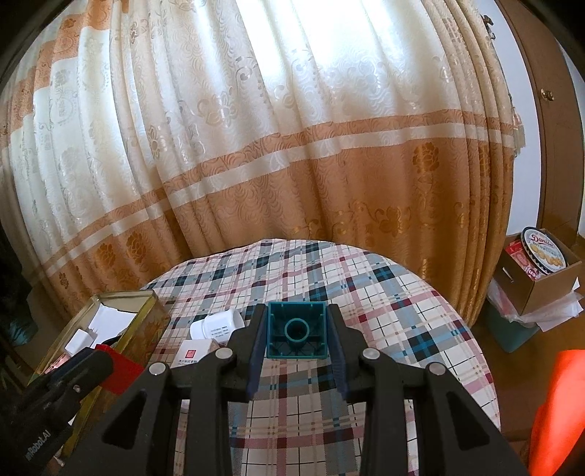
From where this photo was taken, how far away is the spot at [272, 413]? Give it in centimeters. ~14.8 centimeters.
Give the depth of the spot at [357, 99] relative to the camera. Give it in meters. ~0.391 meters.
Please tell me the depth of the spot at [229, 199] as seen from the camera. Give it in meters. ~0.431 meters.
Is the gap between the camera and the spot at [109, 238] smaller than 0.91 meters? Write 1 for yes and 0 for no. 1
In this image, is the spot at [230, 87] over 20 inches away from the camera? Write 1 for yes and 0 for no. 0
